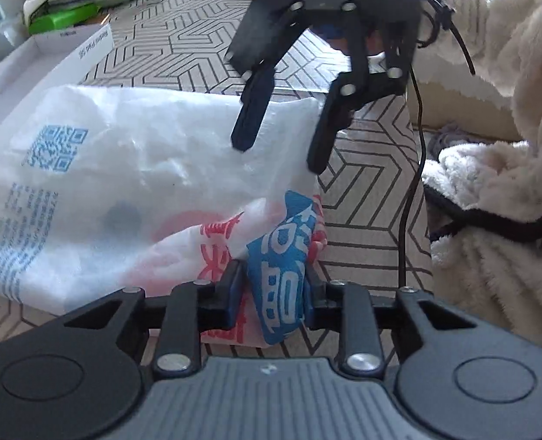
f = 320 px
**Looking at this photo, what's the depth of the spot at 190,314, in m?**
0.084 metres

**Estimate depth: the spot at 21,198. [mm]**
196 millimetres

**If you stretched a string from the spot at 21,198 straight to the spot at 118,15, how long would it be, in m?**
0.462 metres

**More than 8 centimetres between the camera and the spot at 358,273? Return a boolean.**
True

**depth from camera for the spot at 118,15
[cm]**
46.5 centimetres

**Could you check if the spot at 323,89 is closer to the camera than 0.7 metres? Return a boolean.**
True

